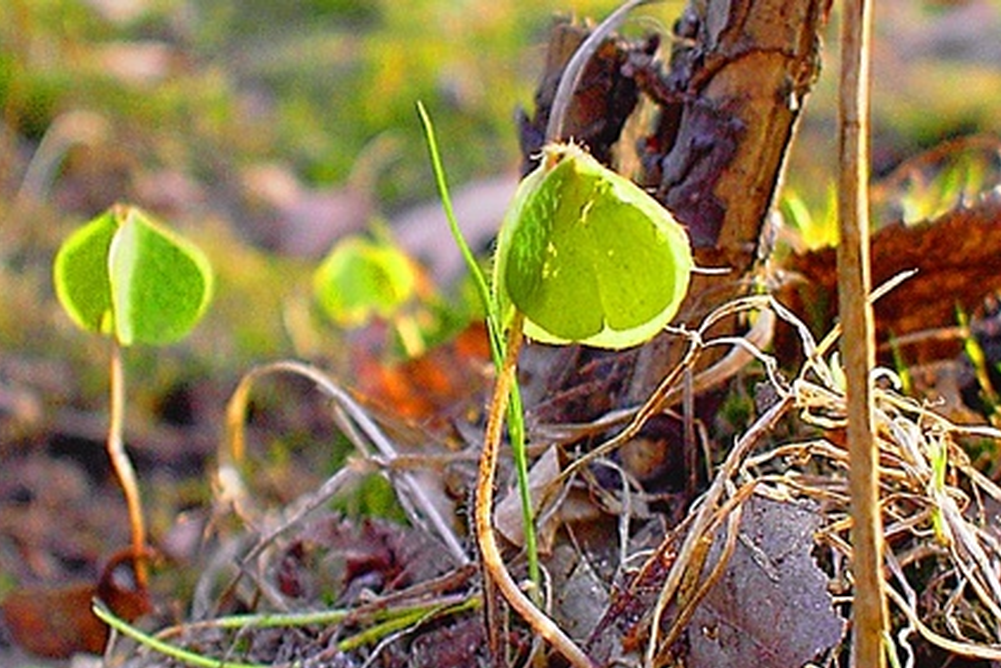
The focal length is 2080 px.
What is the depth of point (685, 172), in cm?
16.1
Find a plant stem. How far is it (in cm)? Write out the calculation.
Position in the image: (127, 467)
Opposite edges: (112, 341), (143, 588)
Size in pixels = √((143 - 112)² + (588 - 341)²) = 249 px
Physical size ≈ 2.2 cm
Distance = focal length × physical size / size in pixels = 2080 × 2.2 / 249 = 18.4 cm
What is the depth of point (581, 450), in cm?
16.7
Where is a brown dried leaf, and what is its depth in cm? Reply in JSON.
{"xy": [957, 253], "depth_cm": 17.1}
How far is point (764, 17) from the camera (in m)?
0.15
